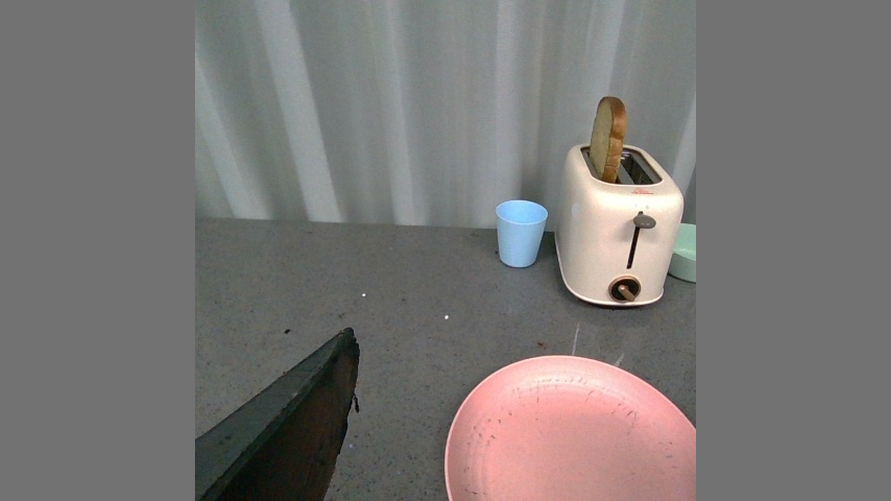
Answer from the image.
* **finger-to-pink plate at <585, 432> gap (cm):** 34.5
